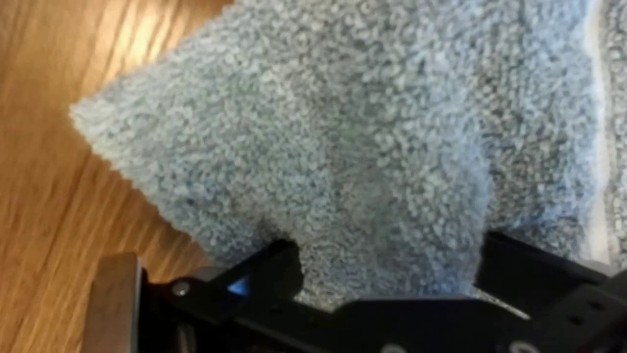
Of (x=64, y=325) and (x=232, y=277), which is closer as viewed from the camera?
(x=232, y=277)

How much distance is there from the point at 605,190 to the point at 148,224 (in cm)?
16.2

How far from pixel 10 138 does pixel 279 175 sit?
0.084 metres

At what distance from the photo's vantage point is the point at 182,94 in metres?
0.109

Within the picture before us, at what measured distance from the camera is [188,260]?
5.32 inches

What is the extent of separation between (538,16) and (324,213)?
0.294 feet

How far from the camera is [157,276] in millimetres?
137

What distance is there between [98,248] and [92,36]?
0.240ft

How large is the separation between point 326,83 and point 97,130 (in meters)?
0.071

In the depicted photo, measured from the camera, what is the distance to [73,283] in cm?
13.6

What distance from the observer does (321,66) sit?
10.9 cm

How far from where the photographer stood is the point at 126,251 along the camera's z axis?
0.431 feet

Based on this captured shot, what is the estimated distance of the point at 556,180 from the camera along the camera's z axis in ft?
0.402

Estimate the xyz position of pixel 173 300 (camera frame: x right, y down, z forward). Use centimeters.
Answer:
(-3.6, 3.1, 9.0)

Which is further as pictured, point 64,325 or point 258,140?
point 64,325

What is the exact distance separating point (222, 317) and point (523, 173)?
107 mm

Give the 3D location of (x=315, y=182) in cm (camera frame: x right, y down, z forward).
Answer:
(0.0, 0.2, 12.4)

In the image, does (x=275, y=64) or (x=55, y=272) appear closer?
(x=275, y=64)

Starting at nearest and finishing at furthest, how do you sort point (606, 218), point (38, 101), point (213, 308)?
1. point (213, 308)
2. point (38, 101)
3. point (606, 218)

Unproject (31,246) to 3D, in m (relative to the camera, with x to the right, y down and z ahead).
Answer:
(-0.101, 0.024, 0.128)

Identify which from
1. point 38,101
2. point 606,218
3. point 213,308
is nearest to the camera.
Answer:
point 213,308

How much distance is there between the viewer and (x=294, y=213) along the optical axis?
0.126 meters

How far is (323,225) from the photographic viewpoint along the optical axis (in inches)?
5.10
